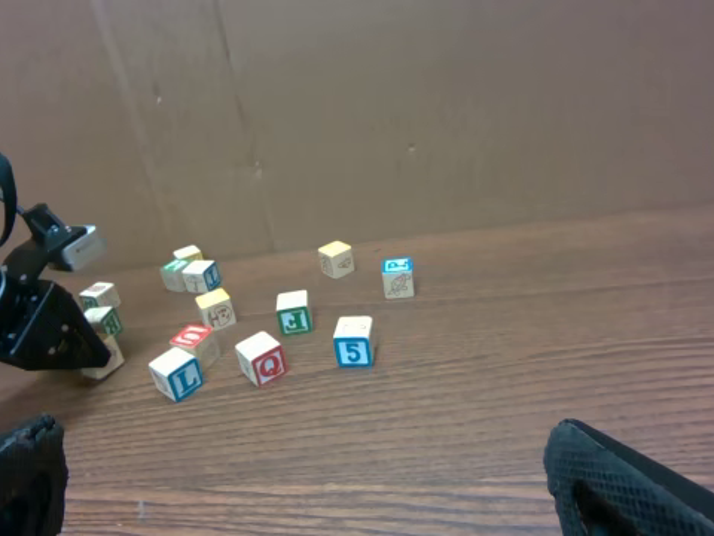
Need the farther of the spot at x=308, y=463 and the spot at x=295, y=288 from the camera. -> spot at x=295, y=288
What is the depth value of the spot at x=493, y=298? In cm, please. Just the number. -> 47.2
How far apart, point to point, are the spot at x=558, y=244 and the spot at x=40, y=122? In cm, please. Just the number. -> 65.1
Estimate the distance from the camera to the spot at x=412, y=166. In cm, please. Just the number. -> 58.8
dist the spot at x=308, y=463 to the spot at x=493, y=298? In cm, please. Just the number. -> 24.3
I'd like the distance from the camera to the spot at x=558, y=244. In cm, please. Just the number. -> 55.0
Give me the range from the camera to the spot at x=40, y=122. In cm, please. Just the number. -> 58.8
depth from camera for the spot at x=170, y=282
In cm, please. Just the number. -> 58.0
